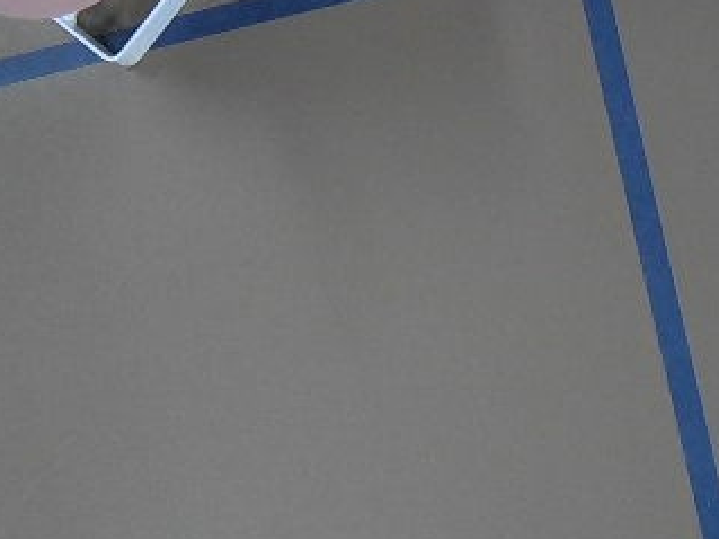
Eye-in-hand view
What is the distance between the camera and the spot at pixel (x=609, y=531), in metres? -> About 0.366 metres
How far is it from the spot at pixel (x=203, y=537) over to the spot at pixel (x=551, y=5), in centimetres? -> About 22.9 centimetres
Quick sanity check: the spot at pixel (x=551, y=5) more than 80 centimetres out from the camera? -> No
